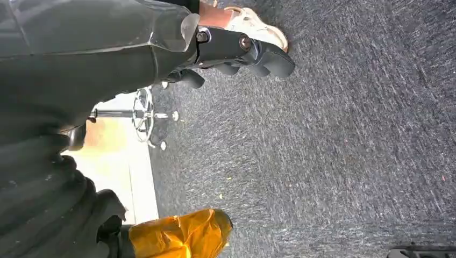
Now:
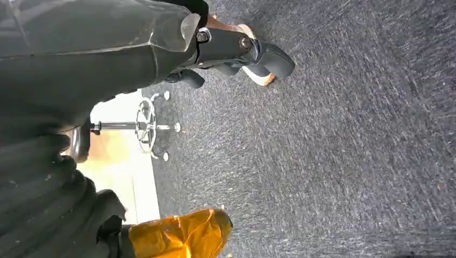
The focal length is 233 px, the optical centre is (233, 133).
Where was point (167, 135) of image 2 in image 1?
[165, 123]
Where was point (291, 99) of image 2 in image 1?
[294, 88]
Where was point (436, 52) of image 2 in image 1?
[447, 39]
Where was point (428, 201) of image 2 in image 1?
[431, 192]
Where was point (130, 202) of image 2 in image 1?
[126, 190]
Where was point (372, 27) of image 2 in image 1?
[381, 13]
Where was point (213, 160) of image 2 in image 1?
[211, 149]
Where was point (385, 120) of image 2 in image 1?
[391, 109]
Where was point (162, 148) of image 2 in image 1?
[159, 137]
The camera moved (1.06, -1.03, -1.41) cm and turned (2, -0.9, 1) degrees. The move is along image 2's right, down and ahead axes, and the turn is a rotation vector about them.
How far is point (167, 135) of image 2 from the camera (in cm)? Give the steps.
Match in image 1: (165, 123)
Lens distortion: small
Corrected for the turn = (165, 123) rotated by (-2, 0.9, -1) degrees = (169, 132)
Parallax in y = 132 − 135 = -3 px, too small to triangulate
Depth by eye ≈ 116.3 cm
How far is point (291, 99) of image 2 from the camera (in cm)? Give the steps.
Match in image 1: (294, 88)
Lens distortion: small
Corrected for the turn = (294, 88) rotated by (-2, 0.9, -1) degrees = (297, 95)
Parallax in x = 297 − 291 = 6 px, too small to triangulate
Depth by eye ≈ 64.5 cm
